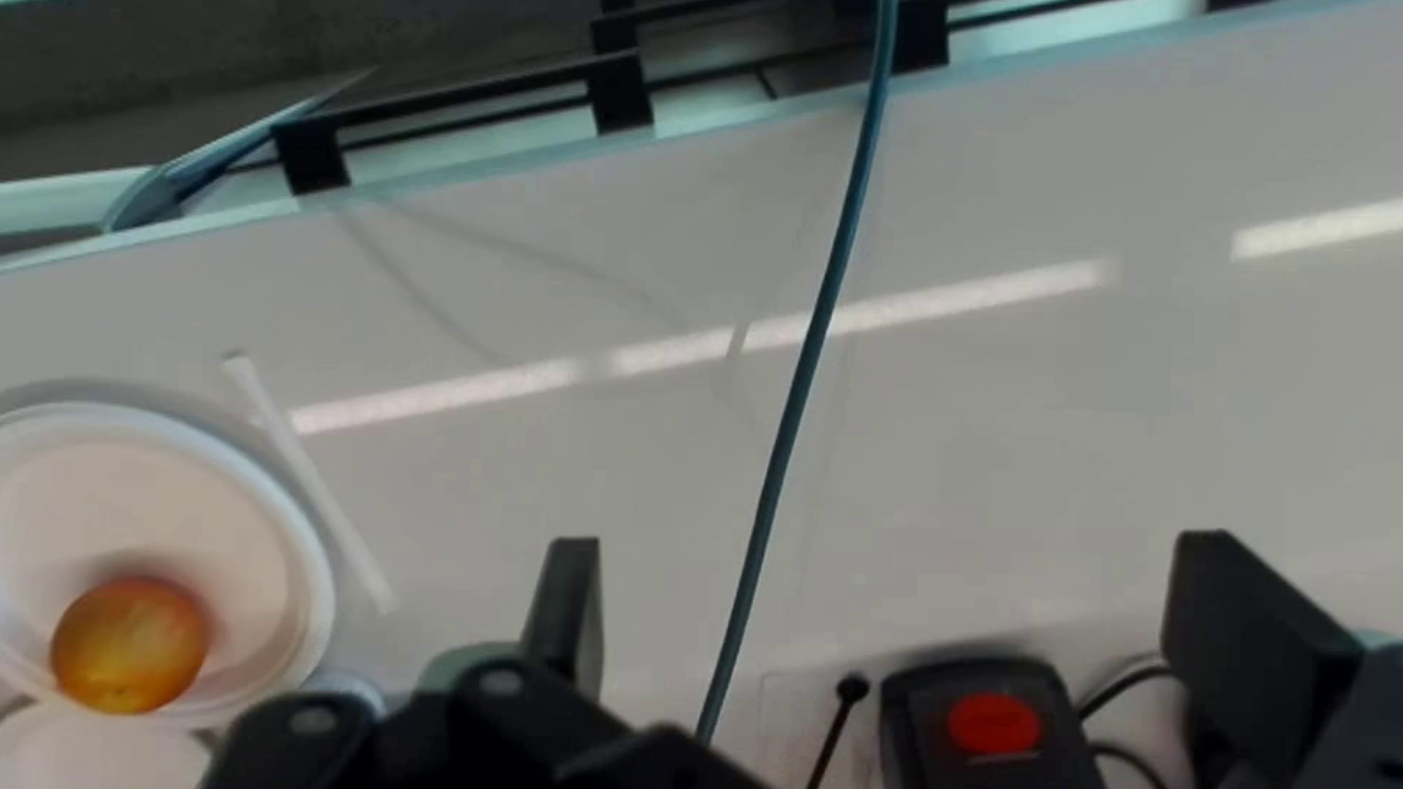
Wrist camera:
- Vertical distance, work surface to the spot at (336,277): 0.0 centimeters
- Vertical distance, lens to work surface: 52.4 centimeters
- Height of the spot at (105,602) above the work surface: 2.7 centimeters
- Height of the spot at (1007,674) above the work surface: 2.6 centimeters
